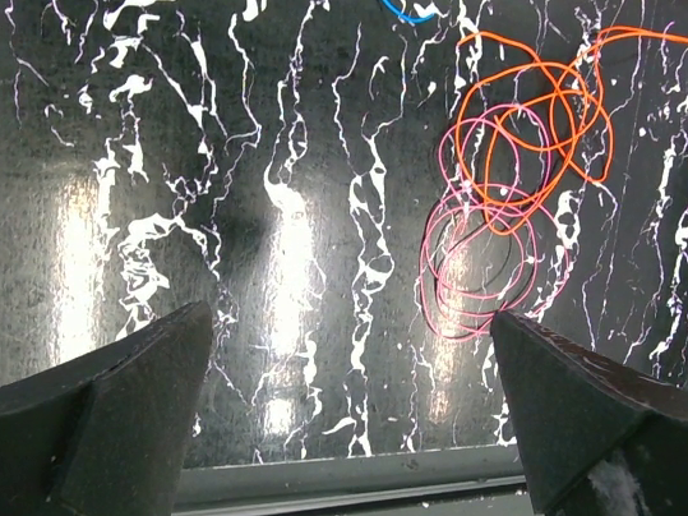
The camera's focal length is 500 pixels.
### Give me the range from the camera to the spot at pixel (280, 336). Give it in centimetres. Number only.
31.9

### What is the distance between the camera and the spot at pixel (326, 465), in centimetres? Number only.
34.9

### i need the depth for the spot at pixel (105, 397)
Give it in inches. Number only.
3.3

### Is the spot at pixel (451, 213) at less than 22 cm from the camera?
No.

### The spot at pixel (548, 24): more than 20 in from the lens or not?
No.

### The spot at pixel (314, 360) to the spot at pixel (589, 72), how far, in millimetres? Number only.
289

